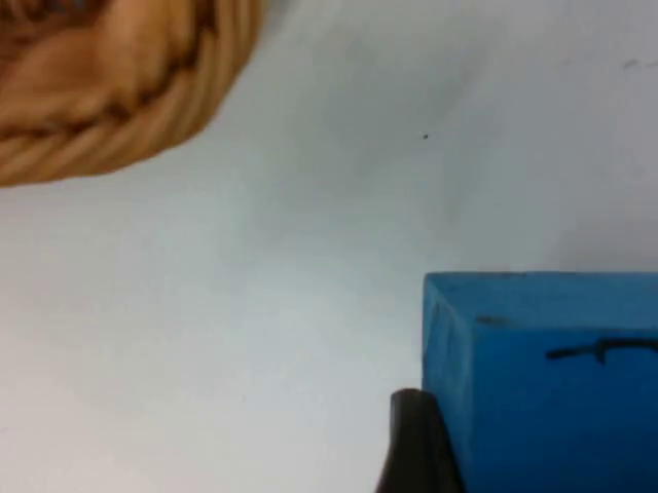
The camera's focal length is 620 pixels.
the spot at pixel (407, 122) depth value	16.5 cm.
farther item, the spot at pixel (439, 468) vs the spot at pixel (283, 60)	The spot at pixel (283, 60).
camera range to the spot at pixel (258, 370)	18.7 cm.
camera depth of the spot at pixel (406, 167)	16.9 cm.
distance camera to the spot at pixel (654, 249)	17.3 cm.
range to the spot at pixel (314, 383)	18.8 cm.
